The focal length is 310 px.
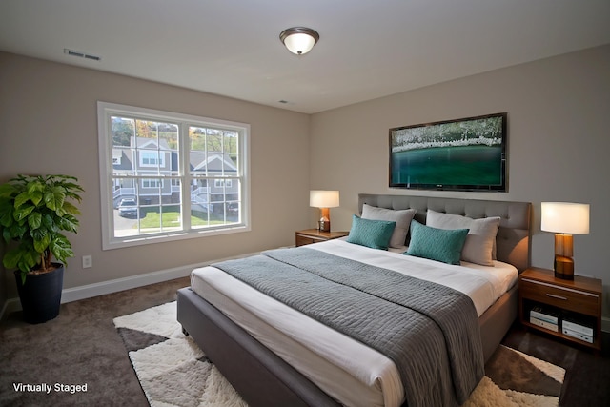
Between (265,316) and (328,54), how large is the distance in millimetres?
2321

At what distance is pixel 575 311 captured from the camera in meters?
2.46

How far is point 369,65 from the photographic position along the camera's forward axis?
3.10 meters

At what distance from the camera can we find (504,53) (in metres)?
2.82

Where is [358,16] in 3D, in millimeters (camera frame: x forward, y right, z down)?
(2195, 381, -1322)

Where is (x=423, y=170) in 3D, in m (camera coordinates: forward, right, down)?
(3.83, 1.47, -0.41)

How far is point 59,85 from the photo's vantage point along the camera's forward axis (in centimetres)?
315

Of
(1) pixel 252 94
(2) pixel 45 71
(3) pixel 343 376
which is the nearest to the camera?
(3) pixel 343 376

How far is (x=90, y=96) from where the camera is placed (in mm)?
3326

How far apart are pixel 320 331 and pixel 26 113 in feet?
11.4

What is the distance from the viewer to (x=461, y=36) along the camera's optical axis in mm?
2480

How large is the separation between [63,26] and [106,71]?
1.05m

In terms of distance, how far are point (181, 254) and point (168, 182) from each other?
96cm

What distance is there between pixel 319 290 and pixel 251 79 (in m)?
2.60

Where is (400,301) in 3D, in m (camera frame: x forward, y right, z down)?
(1.91, 0.59, 0.60)

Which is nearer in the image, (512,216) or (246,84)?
(512,216)

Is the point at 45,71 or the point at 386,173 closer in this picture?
the point at 45,71

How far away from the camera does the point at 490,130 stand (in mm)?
3277

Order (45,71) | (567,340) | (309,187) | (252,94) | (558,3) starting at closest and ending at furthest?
(558,3)
(567,340)
(45,71)
(252,94)
(309,187)

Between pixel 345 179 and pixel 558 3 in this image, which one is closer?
pixel 558 3

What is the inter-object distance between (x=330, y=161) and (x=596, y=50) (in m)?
3.25

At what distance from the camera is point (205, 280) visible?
2434 mm

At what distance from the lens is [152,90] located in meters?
3.72
